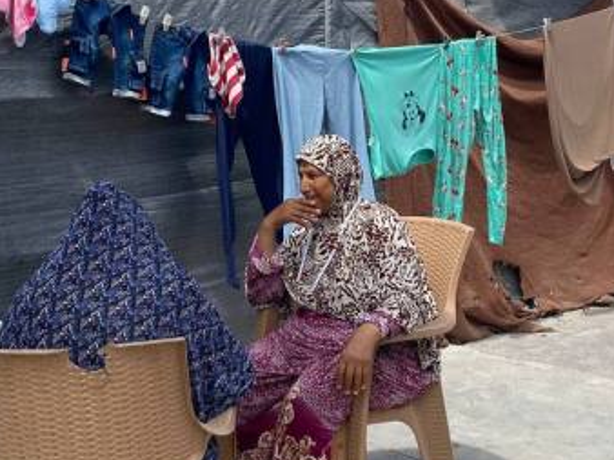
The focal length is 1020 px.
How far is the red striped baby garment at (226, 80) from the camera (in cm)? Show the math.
Endpoints: (226, 34), (226, 114)
Actual size ≈ 35.8 cm
Size in the image = 114 - 34 = 80 px
Distance from the camera = focal length · actual size / size in the image = 1020 · 35.8 / 80 = 456.4 cm
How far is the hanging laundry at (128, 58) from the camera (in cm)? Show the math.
Endpoints: (126, 5), (126, 98)
Actual size ≈ 39.4 cm
Size in the image = 98 - 5 = 93 px
Distance from the camera = focal length · actual size / size in the image = 1020 · 39.4 / 93 = 432.1 cm
